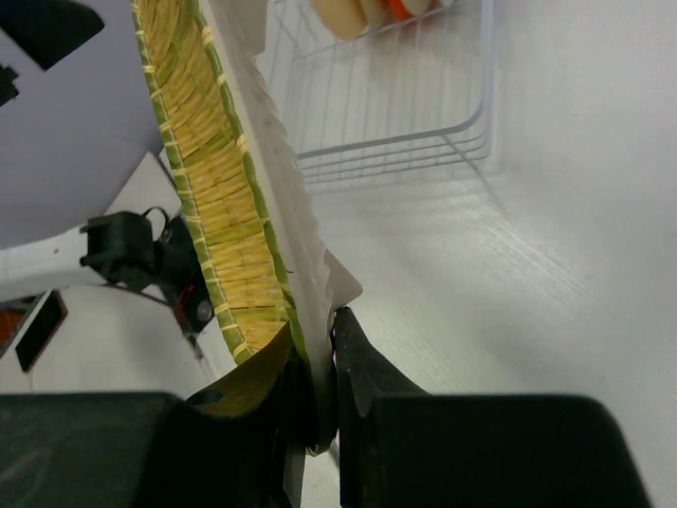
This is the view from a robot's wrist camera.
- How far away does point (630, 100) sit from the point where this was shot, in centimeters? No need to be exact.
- About 36 cm from the camera.
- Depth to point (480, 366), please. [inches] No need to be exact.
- Roughly 15 in from the viewpoint.
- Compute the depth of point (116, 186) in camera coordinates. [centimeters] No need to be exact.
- That's 79 cm.
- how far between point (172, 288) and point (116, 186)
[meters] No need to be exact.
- The distance is about 0.32 m.
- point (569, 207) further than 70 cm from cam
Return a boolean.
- false
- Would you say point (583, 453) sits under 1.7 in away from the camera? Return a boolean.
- true
